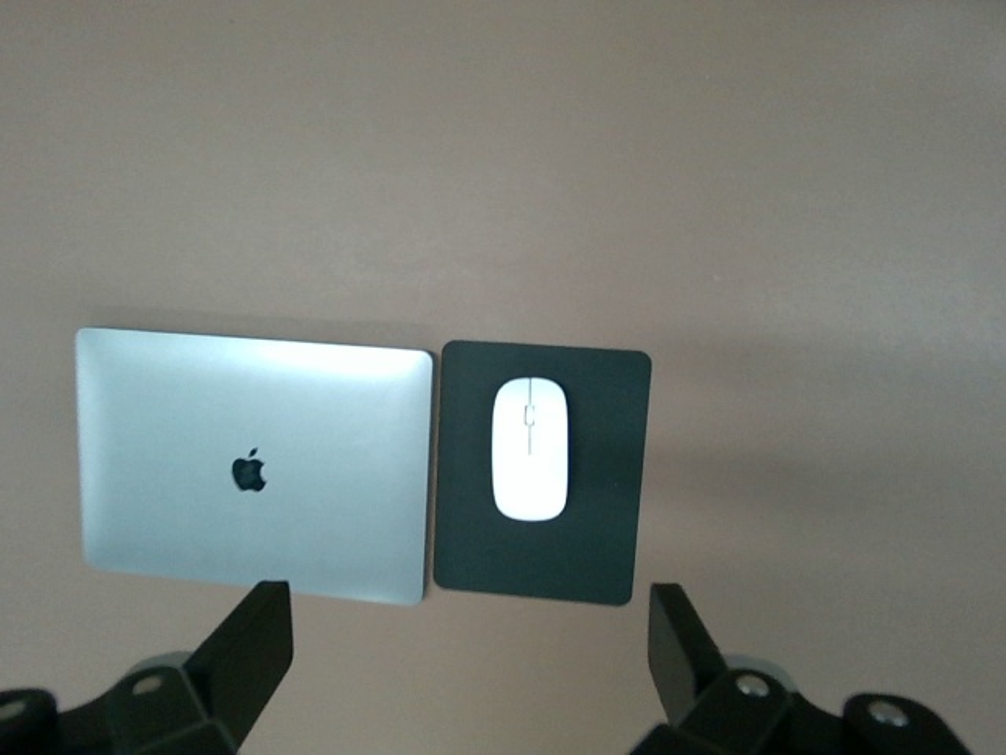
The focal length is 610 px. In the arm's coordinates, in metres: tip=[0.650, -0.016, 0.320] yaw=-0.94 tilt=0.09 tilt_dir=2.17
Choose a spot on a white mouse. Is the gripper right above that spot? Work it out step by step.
White mouse: at (528, 409)
Spot straight below the gripper: (532, 430)
Gap right in the picture ≈ -0.003 m
Gap up in the picture ≈ 0.016 m
Picture right, in the arm's axes = (cos(yaw), sin(yaw)) = (cos(-0.94), sin(-0.94)) = (0.590, -0.808)
Picture up, in the arm's axes = (-sin(yaw), cos(yaw)) = (0.808, 0.590)
Move = gap right × picture right + gap up × picture up = -0.003 × (0.590, -0.808) + 0.016 × (0.808, 0.590) = (0.011, 0.012) m
Target = tip + move = (0.650, -0.016) + (0.011, 0.012) = (0.661, -0.004) m
Distance to move = √(0.011² + 0.012²) = 0.016 m
Lined up (within 0.02 m)? 0.016 < 0.02, so yes
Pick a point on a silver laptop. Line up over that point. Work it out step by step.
Silver laptop: at (245, 460)
Spot straight below the gripper: (532, 430)
Gap right in the picture ≈ -0.237 m
Gap up in the picture ≈ -0.024 m
Picture right, in the arm's axes = (cos(yaw), sin(yaw)) = (cos(-0.94), sin(-0.94)) = (0.590, -0.808)
Picture up, in the arm's axes = (-sin(yaw), cos(yaw)) = (0.808, 0.590)
Move = gap right × picture right + gap up × picture up = -0.237 × (0.590, -0.808) + (-0.024) × (0.808, 0.590) = (-0.159, 0.177) m
Target = tip + move = (0.650, -0.016) + (-0.159, 0.177) = (0.491, 0.161) m
Distance to move = √((-0.159)² + 0.177²) = 0.238 m
Lined up already (within 0.02 m)? 0.238 ≥ 0.02, so no
